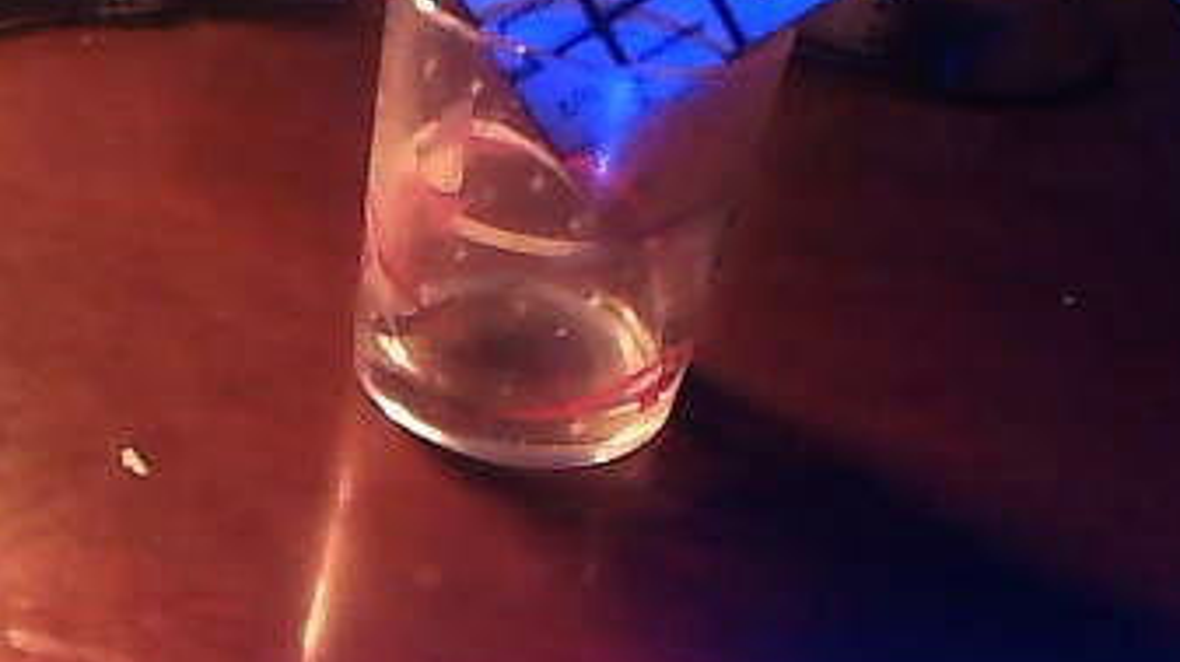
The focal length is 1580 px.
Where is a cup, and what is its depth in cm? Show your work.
Location: (551, 190)
Edge pixels: (368, 178), (711, 266)
Size in the image = sqrt((711 - 368)^2 + (266 - 178)^2) = 354 px
True size: about 7.2 cm
Distance = focal length * true size / size in the image = 1580 * 7.2 / 354 = 32.1 cm
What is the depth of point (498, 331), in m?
0.320
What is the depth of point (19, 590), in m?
0.291
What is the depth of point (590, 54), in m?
0.289
